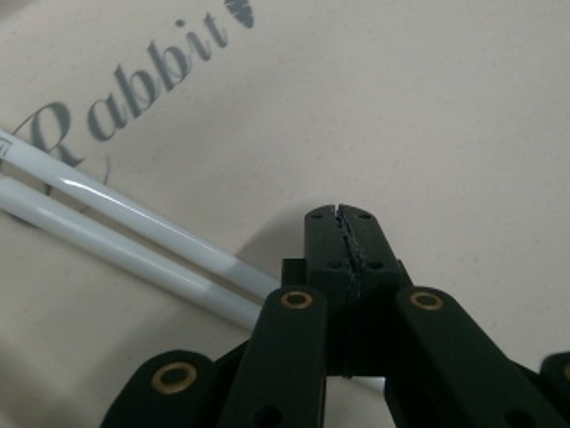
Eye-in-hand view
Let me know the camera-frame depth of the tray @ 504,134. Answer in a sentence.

The estimated depth of the tray @ 504,134 from the camera is 14.0 cm.

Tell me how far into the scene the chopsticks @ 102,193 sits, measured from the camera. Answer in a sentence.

The depth of the chopsticks @ 102,193 is 11.6 cm.

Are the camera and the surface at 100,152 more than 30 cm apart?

no

